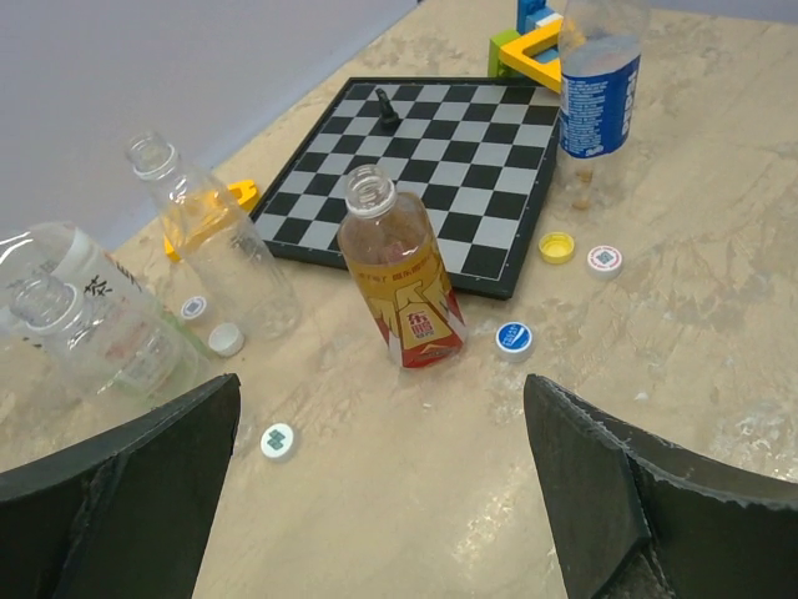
Which sits nearest the claw tips: the blue label at pixel 600,100 or the chessboard at pixel 471,146? Answer: The blue label.
In this image, is the yellow cap at pixel 555,246 less than 800 mm from the tips of the fingers? Answer yes or no. Answer: Yes.
State the distance between the gripper fingertips and the white cap at pixel 514,336. Answer: 264 mm.
Check the distance from my fingertips to the amber-brown bottle at pixel 387,236. Answer: 162 mm.
